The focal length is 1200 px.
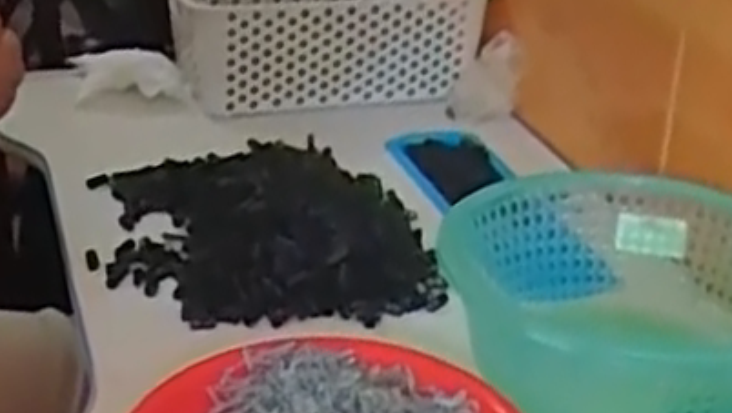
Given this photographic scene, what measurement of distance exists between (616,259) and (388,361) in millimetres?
204

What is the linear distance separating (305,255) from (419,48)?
0.35m

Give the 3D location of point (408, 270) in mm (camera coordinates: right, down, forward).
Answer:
(30, 45, 847)

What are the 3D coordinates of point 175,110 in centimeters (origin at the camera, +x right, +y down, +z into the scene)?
(-18.5, -9.4, 116.9)

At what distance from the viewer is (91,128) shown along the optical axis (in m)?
1.16

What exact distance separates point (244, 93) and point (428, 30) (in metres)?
0.18

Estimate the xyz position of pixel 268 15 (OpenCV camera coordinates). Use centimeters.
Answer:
(-8.6, -16.9, 106.1)

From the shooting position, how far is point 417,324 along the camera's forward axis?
833 mm

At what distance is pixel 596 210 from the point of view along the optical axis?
837 mm

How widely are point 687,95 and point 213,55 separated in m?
0.43

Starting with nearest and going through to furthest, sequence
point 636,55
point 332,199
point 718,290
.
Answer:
point 718,290 < point 332,199 < point 636,55

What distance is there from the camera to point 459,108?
114.6 centimetres

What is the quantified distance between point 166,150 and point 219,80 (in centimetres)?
9.2

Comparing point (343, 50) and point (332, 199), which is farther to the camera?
point (343, 50)

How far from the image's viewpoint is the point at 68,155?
1133 millimetres

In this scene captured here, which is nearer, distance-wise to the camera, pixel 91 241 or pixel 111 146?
pixel 91 241

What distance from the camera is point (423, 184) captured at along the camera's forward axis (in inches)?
43.09

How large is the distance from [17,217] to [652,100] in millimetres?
1434

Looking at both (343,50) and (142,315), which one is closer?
(142,315)

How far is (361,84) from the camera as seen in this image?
1141 millimetres

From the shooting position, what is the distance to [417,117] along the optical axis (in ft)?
3.76

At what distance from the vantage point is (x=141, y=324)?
2.702 ft

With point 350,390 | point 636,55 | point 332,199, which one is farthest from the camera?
point 636,55
